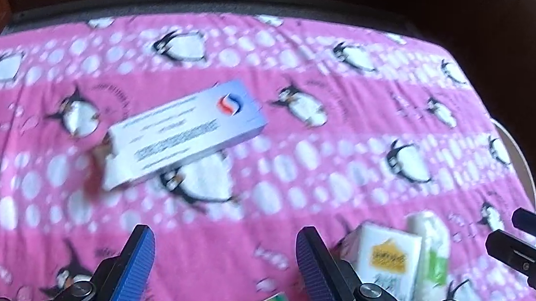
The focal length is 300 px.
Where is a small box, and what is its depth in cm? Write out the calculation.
Location: (184, 130)
Opposite edges: (100, 162), (257, 103)
Size in pixels = sqrt((257 - 100)**2 + (162 - 103)**2) = 168 px
Actual size ~ 12.1 cm
Depth = focal length * actual size / size in pixels = 300 * 12.1 / 168 = 21.6 cm
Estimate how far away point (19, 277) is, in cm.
15.6
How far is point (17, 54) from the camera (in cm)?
24.7
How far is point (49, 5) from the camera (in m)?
0.976
